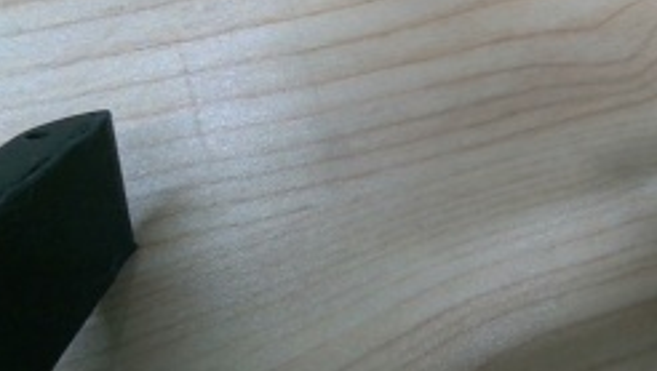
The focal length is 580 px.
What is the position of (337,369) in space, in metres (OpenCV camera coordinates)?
(0.002, 0.029, 0.092)

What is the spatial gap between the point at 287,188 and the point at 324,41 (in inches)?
1.19

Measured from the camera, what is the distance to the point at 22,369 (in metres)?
0.069

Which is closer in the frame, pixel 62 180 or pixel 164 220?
pixel 62 180

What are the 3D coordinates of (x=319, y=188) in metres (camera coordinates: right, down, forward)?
(-0.001, 0.000, 0.102)

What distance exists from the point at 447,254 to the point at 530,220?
0.052 ft

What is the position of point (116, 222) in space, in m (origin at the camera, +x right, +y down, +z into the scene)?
(-0.030, 0.005, 0.086)

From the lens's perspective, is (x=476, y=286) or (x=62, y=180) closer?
(x=62, y=180)

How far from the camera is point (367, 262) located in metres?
0.098

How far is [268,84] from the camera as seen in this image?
109 mm

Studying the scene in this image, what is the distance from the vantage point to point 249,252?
0.325ft

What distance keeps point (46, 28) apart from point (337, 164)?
63mm

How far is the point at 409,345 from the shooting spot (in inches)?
3.66

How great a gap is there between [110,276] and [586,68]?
0.300 ft

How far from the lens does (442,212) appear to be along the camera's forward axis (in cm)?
10.0

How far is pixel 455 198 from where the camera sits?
0.329 ft

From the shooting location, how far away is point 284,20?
0.371 ft

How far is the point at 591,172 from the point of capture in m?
0.101

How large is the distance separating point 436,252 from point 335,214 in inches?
0.72

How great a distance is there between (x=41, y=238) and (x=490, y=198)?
69 mm
